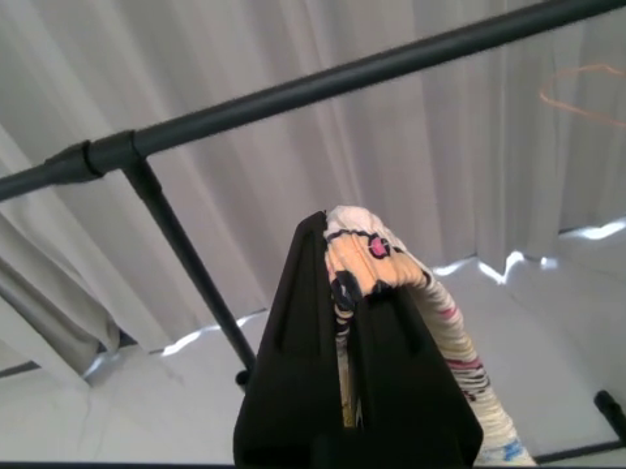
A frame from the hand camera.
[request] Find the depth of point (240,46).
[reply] Somewhere near 1023 millimetres.
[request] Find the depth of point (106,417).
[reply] Somewhere near 1505 millimetres.
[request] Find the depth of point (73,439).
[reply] Somewhere near 1469 millimetres.
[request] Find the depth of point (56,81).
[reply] Somewhere near 1009 millimetres.
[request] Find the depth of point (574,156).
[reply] Somewhere near 1333 millimetres.
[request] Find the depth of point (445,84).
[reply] Somewhere near 1149 millimetres.
